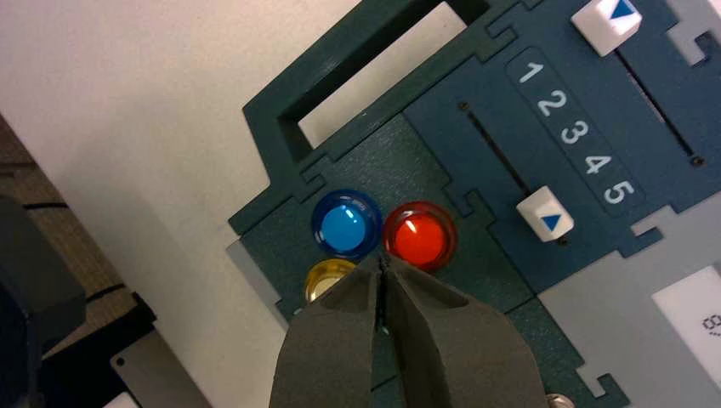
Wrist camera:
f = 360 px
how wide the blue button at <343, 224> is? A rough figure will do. I'd put it at 2 centimeters.
